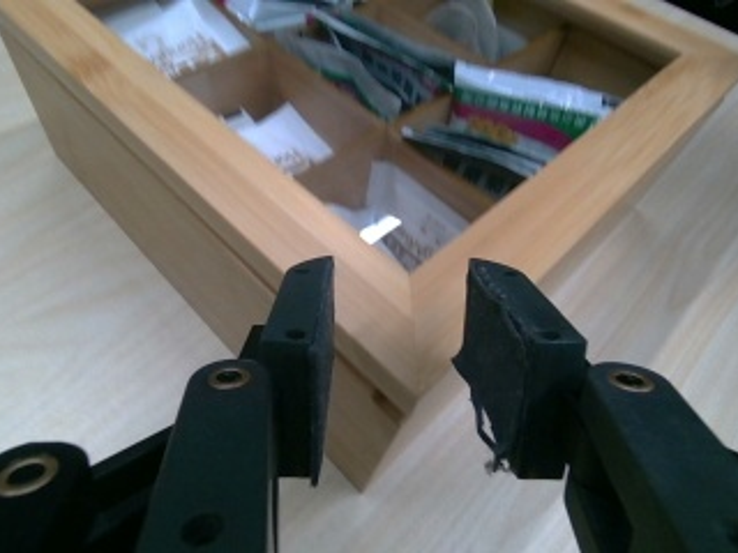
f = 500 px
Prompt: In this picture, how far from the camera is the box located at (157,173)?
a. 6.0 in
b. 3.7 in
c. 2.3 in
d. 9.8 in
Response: a. 6.0 in

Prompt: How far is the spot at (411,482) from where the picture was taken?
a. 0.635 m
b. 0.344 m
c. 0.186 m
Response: c. 0.186 m

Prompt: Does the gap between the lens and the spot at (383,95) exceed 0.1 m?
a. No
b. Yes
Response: b. Yes

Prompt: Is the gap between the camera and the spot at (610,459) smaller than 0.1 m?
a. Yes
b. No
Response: a. Yes

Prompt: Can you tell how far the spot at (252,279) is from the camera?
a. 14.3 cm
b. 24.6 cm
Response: a. 14.3 cm

